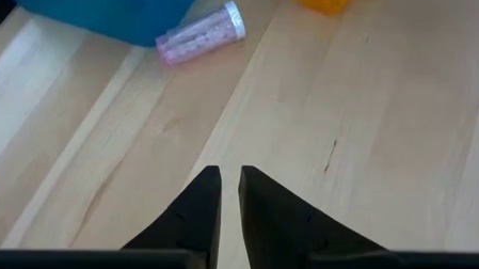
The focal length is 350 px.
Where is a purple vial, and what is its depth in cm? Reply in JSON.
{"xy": [201, 33], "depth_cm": 24.5}
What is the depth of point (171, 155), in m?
0.228
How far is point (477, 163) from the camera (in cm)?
18.8
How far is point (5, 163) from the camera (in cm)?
25.1
